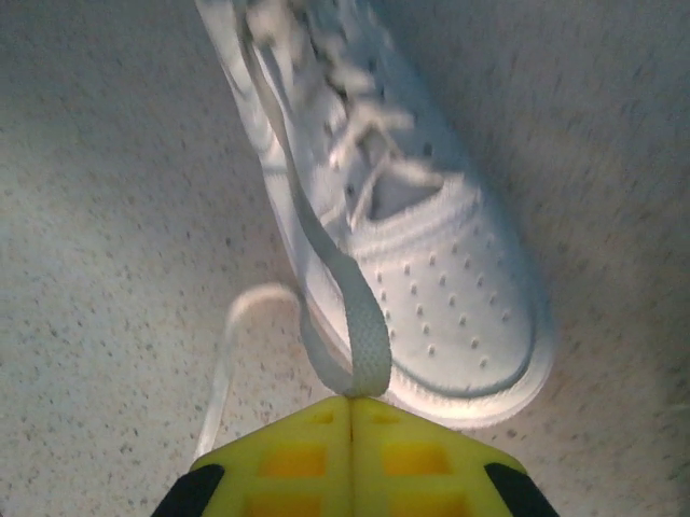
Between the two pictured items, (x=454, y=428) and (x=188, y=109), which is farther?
(x=188, y=109)

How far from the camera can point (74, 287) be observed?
0.26 metres

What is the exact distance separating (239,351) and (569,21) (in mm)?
262

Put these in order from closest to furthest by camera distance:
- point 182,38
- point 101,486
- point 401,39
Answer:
1. point 101,486
2. point 401,39
3. point 182,38

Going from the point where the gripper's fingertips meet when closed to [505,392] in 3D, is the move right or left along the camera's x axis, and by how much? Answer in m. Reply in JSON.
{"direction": "right", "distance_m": 0.054}

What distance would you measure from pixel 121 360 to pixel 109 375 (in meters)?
0.01

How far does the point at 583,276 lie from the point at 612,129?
0.08m

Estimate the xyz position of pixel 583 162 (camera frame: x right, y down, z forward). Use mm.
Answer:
(121, -51, 213)

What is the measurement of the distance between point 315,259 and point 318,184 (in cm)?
3.0

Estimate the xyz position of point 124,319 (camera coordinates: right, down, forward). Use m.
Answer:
(-0.131, 0.033, 0.247)

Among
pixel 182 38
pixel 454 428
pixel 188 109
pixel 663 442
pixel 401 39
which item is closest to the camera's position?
pixel 454 428

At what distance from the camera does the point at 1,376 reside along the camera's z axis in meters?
0.26

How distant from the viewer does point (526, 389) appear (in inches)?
5.80

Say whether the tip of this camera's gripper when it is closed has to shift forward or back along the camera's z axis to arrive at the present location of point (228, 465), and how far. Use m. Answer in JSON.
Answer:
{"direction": "back", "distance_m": 0.029}

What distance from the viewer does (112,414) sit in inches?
9.10

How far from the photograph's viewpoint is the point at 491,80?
0.24 metres

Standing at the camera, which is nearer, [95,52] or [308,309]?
[308,309]

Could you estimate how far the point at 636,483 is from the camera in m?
0.17

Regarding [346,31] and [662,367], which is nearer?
[346,31]

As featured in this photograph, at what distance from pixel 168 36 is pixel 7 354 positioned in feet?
0.80

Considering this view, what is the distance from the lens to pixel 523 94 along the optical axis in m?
0.23

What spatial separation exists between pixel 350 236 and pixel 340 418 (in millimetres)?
84

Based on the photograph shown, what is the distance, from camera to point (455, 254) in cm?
14.9

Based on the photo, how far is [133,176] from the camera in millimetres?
277

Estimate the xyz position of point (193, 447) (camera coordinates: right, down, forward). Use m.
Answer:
(-0.079, 0.095, 0.216)

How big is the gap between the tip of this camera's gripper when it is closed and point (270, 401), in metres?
0.13

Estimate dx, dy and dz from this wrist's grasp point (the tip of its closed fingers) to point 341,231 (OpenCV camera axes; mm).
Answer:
(-3, -46, 62)
